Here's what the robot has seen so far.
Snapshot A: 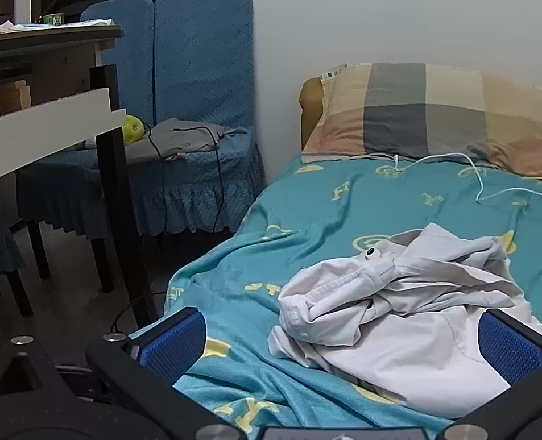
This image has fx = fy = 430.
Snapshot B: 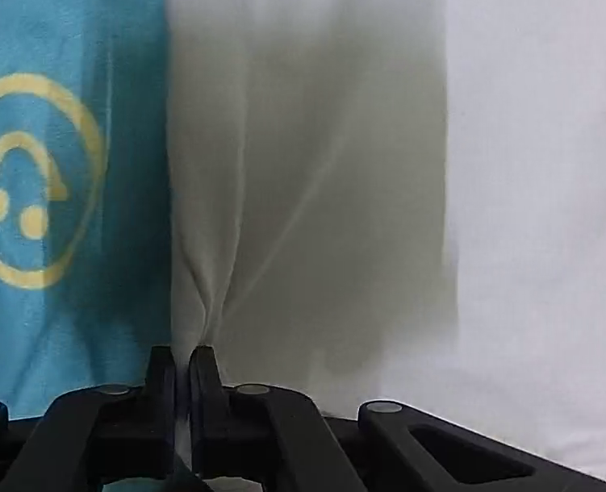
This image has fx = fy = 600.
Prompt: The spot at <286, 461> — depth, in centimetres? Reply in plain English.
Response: Roughly 8.2 centimeters.

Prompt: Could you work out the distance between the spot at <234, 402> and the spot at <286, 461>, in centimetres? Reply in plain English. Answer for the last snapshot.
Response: Just about 3.1 centimeters.

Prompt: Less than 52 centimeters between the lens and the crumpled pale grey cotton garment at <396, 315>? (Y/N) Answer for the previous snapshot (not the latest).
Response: Y

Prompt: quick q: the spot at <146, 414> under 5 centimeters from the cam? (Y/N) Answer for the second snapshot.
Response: N

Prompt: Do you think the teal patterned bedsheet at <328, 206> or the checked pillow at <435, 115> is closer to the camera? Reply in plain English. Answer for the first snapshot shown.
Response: the teal patterned bedsheet

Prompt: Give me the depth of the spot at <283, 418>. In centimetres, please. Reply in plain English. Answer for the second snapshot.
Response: 9.8 centimeters.

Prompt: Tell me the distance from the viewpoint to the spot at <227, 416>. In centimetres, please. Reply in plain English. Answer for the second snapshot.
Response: It's 10.8 centimeters away.

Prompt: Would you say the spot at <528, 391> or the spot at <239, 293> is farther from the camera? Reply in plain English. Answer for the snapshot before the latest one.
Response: The spot at <239, 293> sits farther back.

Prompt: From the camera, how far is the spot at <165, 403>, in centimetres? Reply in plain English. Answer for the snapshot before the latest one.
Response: It's 7.3 centimeters away.

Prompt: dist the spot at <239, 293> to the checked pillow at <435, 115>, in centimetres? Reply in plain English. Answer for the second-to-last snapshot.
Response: Roughly 80.9 centimeters in a straight line.

